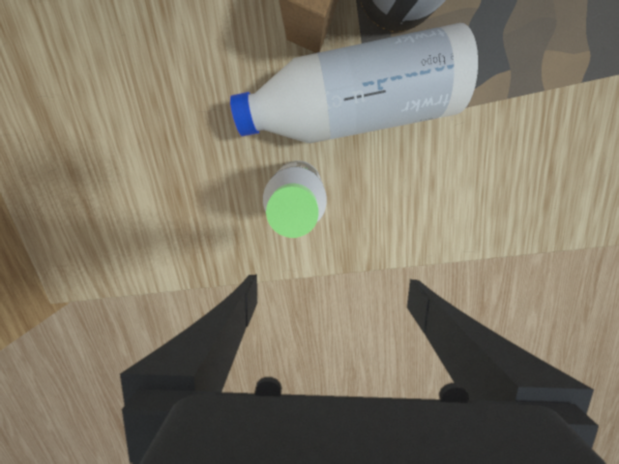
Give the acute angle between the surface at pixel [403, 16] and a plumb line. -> 0°
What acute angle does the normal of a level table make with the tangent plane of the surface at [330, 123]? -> 50°
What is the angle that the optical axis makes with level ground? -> 72°
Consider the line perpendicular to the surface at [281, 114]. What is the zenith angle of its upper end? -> 32°
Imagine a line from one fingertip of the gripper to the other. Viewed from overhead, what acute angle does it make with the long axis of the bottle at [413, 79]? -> 12°
